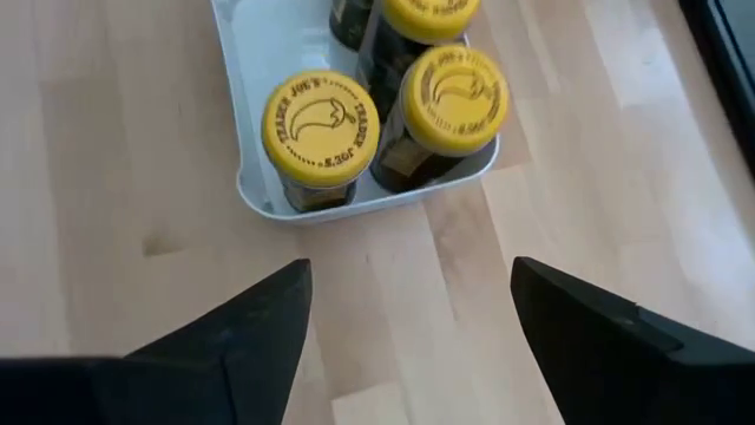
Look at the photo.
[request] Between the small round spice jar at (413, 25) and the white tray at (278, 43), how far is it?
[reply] Around 14.1 cm
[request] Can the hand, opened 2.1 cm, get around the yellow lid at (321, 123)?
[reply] No
